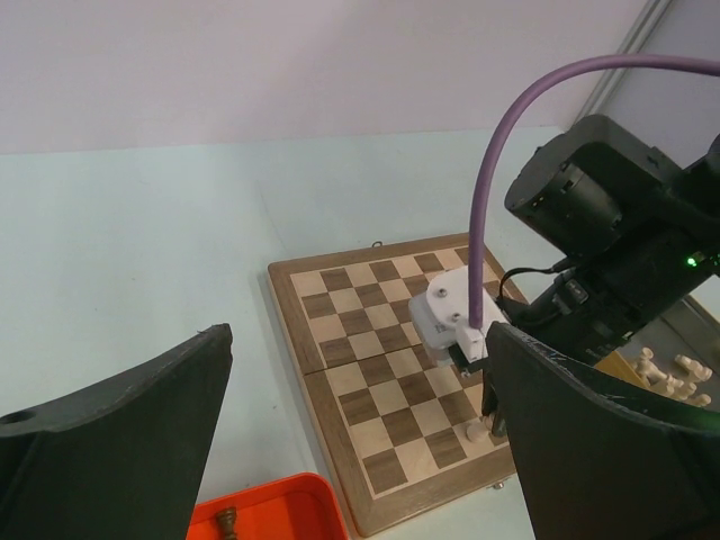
<question>If I'm looking through this camera, how far away is the board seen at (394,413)?
1. 40.3 cm
2. 61.9 cm
3. 95.0 cm
4. 26.3 cm</question>
<answer>1</answer>
<question>distance camera the red tray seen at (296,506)
1. 20.1 cm
2. 35.4 cm</question>
<answer>2</answer>
<question>L/R offset to the red tray from the tips?
1. 5.3 cm to the left
2. 5.3 cm to the right</question>
<answer>1</answer>
<question>What's the left-right separation from the fingertips to the board?
1. 3.0 cm to the right
2. 3.0 cm to the left</question>
<answer>1</answer>
